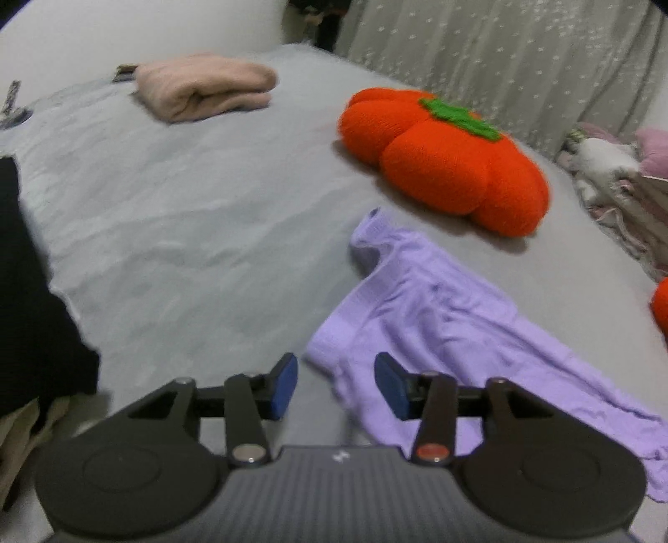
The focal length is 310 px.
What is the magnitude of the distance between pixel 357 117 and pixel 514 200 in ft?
0.80

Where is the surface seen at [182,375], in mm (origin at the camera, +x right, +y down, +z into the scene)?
(-101, 57, 175)

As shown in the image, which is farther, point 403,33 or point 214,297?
point 403,33

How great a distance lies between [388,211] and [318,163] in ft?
0.40

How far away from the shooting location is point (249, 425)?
7.0 centimetres

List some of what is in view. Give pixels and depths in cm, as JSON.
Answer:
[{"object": "folded pink garment", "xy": [205, 87], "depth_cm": 40.1}]

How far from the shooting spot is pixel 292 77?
2.384 ft

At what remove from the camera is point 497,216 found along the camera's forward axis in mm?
363

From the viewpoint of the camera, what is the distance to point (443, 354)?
23.3cm

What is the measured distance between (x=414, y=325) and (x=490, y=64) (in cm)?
226.7

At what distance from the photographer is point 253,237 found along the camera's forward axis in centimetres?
27.3

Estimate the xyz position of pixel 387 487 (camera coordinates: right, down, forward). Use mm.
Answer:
(9, 37, 49)

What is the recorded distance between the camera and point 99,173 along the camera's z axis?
280 mm

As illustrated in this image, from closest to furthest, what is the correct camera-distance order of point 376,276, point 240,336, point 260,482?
point 260,482 < point 240,336 < point 376,276

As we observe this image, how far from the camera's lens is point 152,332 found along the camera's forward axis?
0.612 feet

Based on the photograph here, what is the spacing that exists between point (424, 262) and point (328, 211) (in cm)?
11.7

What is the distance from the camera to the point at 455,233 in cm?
37.4

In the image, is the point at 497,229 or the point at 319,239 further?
the point at 497,229
